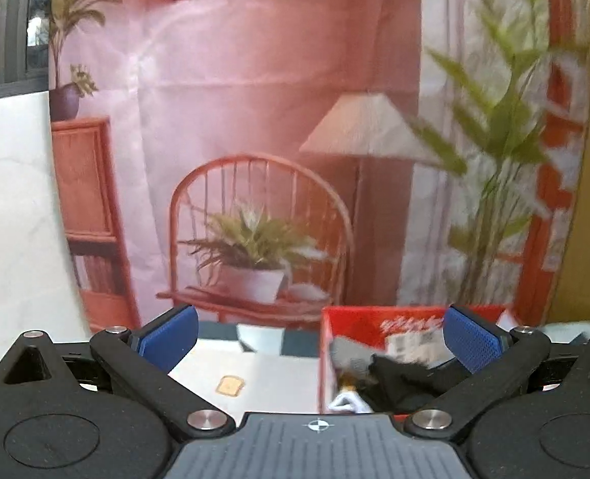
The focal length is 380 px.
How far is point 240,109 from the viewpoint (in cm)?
73.2

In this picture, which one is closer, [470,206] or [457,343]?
[457,343]

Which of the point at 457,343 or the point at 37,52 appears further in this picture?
the point at 37,52

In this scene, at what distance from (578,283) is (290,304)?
704 mm

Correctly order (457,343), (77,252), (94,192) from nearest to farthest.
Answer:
1. (457,343)
2. (94,192)
3. (77,252)

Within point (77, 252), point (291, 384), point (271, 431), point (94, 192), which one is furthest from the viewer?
point (77, 252)

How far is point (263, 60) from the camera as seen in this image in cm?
68.7

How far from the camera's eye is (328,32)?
2.118ft

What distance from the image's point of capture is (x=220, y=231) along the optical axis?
0.841 meters

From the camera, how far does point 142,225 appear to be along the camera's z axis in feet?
2.860

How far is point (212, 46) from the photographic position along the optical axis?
690 mm

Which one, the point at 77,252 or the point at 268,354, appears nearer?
the point at 268,354

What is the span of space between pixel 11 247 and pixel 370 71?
1.109 metres

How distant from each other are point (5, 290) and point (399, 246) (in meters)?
1.152

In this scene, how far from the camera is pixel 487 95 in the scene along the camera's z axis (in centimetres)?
64.0

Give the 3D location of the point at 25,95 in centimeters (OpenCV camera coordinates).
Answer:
(-81.4, -40.8, 86.4)

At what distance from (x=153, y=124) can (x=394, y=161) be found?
20.48 inches

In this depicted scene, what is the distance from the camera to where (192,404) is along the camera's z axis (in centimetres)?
6.7

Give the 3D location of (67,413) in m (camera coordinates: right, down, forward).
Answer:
(-0.043, 0.033, 0.056)

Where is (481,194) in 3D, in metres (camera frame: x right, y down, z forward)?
(0.385, -0.090, 0.721)

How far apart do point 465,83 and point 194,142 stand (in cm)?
56.8

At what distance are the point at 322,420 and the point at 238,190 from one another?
2.489 ft

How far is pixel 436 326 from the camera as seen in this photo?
0.576m
